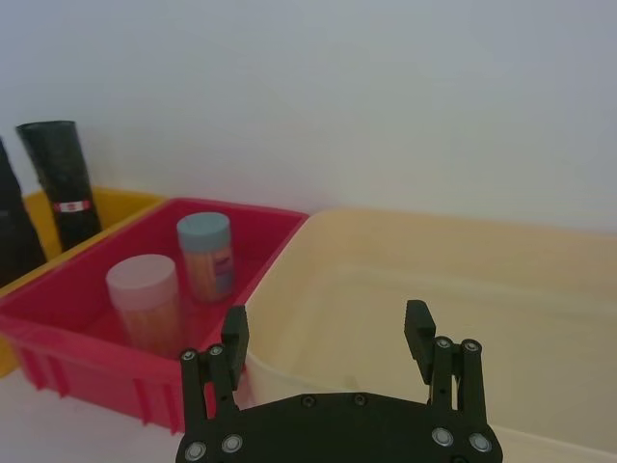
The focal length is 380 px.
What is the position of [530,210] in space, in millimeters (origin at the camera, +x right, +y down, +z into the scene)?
(214, -20, 365)

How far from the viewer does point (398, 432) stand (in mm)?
98

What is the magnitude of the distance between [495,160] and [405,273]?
0.477ft

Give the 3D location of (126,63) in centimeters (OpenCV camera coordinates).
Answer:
(-19.8, -18.1, 40.5)

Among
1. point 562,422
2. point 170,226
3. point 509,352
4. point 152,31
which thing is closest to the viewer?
point 562,422

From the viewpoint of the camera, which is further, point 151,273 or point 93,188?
point 93,188

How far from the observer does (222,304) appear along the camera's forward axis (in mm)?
374

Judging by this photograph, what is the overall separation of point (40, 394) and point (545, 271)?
456 mm

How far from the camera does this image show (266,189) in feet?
1.41

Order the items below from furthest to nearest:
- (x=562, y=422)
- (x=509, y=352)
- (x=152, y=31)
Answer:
(x=152, y=31)
(x=509, y=352)
(x=562, y=422)

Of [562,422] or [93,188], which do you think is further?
[93,188]

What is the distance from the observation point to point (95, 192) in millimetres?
467

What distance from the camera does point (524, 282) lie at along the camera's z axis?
15.07 inches

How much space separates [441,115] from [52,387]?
39.3 cm

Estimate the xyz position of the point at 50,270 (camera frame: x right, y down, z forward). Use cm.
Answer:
(-21.3, 3.2, 30.7)

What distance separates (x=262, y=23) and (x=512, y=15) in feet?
0.71

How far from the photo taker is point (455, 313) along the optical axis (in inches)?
14.49

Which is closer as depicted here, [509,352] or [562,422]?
[562,422]

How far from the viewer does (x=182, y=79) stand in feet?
1.31

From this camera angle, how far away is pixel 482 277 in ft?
1.29

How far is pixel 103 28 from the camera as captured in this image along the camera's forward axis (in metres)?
0.39

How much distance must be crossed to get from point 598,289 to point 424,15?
30.3 cm

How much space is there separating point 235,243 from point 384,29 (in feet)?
0.88
